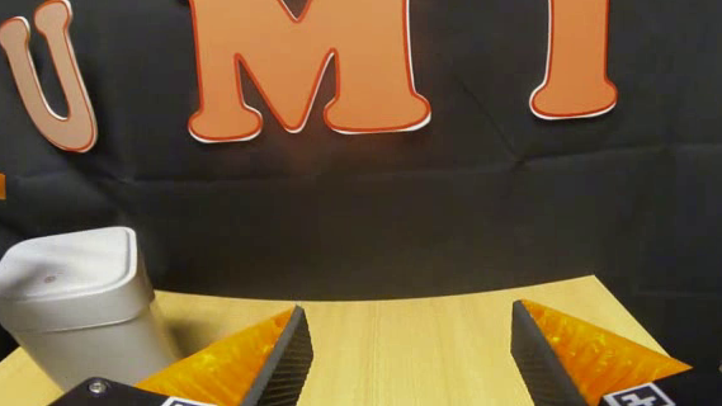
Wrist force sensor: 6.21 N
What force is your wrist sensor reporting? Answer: My wrist force sensor reads 6.21 N.
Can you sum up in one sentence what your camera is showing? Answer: Two orange gripper fingers reach over a light wooden table with a pale lidded bin on the left, in front of a dark backdrop with large orange letters.
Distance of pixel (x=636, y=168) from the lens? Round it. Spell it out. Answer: sixty centimetres
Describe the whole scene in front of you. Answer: I see a light wood-grained tabletop with a pale grey, lidded container standing at its left side. Behind it hangs a creased black backdrop with big orange letters, partly cut off by the top of the view. My gripper's two orange fingers are open at the bottom, with nothing between them but the table.
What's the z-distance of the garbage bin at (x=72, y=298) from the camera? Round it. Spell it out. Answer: thirty-two centimetres
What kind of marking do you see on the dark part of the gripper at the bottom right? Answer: There is a black-and-white square marker pattern on it.
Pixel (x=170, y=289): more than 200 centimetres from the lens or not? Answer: no
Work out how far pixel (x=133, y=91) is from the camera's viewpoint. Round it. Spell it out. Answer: fifty-six centimetres
